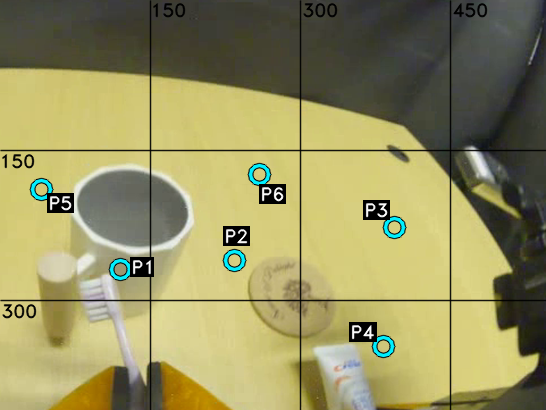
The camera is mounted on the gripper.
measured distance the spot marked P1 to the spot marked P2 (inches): 6.5
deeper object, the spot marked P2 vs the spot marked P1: spot marked P2
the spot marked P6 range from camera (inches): 19.0
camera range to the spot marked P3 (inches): 20.6
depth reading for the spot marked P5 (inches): 12.4
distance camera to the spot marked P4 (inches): 14.0
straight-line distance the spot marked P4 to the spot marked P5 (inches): 16.5
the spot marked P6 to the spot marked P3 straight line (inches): 8.8
